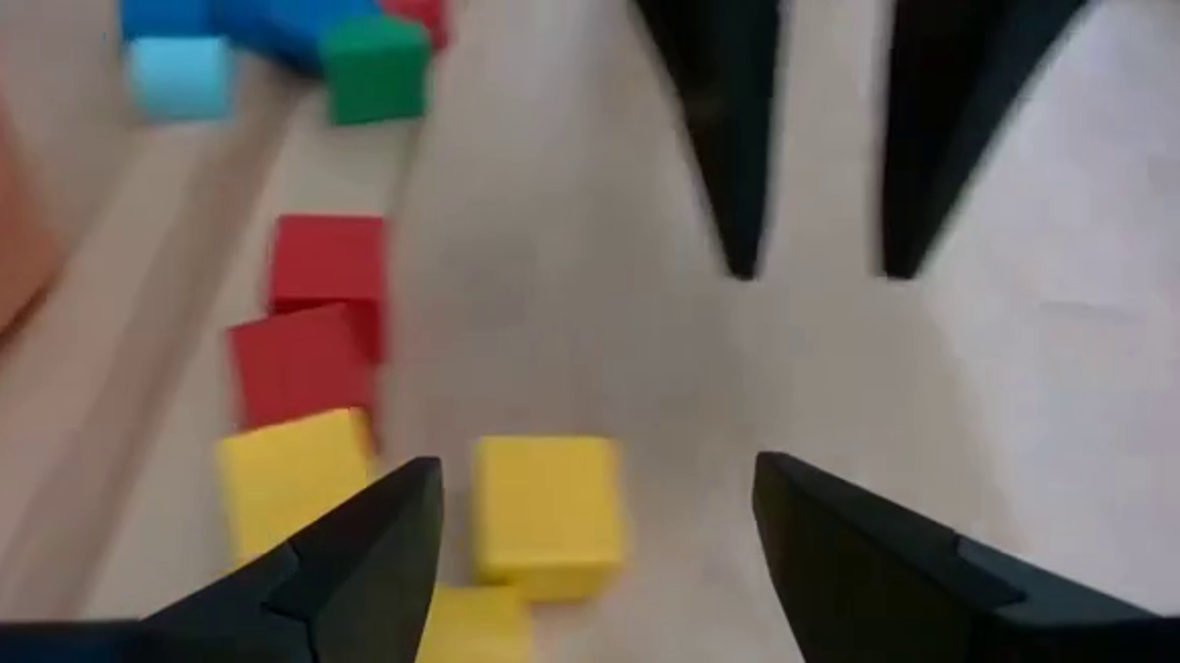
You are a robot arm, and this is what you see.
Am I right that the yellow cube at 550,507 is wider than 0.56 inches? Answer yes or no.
Yes
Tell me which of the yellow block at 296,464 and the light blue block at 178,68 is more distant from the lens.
The light blue block
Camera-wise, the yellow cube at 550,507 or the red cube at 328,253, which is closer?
The yellow cube
